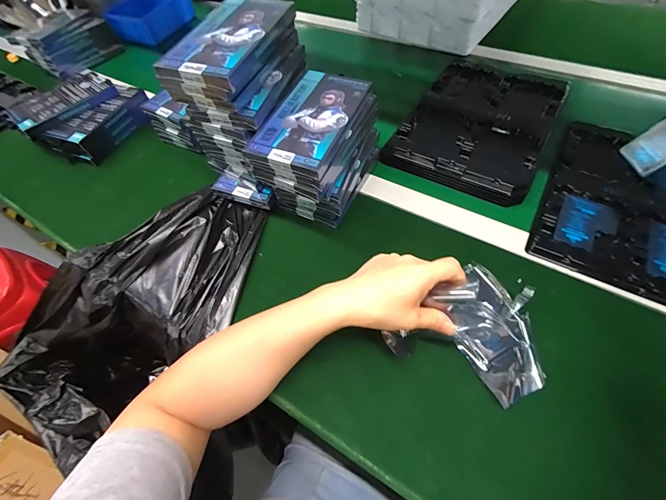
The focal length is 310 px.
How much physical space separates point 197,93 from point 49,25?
0.76 m

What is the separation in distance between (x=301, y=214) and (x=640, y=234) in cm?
44.7

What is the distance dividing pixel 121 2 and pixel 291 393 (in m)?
1.08

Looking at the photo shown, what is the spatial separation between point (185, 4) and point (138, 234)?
2.573 feet

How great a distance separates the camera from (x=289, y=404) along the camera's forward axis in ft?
1.09

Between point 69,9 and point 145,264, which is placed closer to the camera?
point 145,264

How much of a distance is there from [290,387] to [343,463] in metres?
0.30

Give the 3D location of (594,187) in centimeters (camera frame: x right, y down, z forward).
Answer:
(36.9, -8.8, 44.3)

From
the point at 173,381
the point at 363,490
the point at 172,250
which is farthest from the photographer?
the point at 363,490

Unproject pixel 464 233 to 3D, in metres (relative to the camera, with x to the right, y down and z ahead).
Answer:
(0.183, -0.022, 0.437)

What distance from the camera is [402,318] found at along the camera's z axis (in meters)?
0.29

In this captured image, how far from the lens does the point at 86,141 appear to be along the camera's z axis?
1.784ft

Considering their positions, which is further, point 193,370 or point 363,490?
point 363,490

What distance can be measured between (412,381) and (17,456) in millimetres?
870

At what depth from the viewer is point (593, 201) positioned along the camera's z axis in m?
0.44

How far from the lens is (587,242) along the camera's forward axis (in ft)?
1.32

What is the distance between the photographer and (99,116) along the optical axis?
56.8 centimetres

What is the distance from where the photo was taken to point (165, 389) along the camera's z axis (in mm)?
301

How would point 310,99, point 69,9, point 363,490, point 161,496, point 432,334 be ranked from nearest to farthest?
1. point 161,496
2. point 432,334
3. point 310,99
4. point 363,490
5. point 69,9

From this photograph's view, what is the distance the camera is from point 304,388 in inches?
13.22

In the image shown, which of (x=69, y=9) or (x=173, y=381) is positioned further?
(x=69, y=9)

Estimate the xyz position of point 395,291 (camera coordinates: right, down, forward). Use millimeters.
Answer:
(59, 39, 293)

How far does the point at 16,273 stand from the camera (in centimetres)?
83.6
